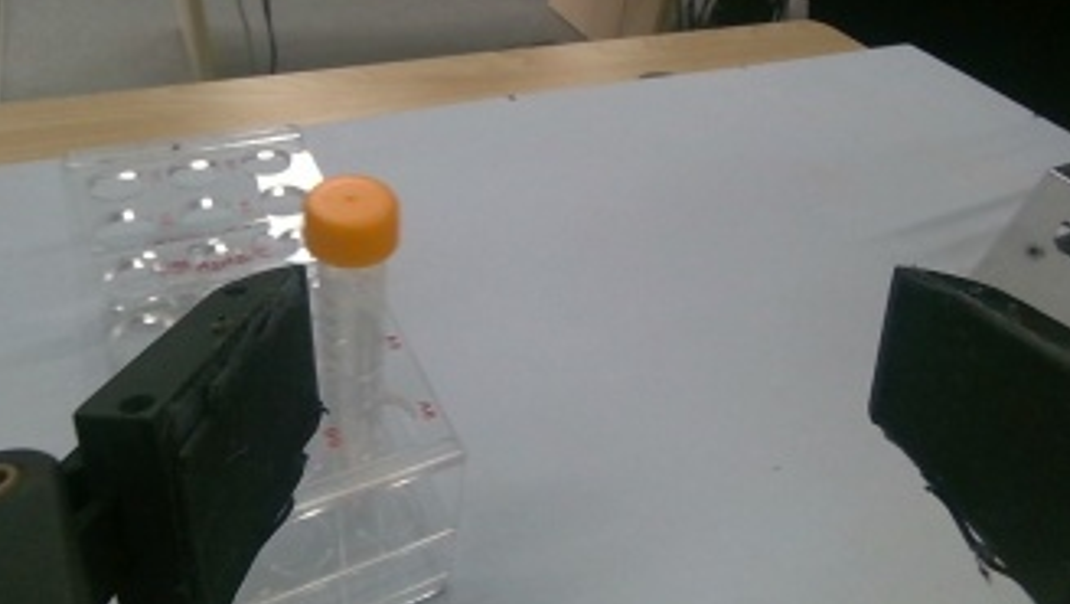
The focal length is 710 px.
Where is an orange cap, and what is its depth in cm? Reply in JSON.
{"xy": [350, 204], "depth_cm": 15.4}
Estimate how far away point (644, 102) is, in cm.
47.3
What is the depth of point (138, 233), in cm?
21.6
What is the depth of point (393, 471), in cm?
16.5
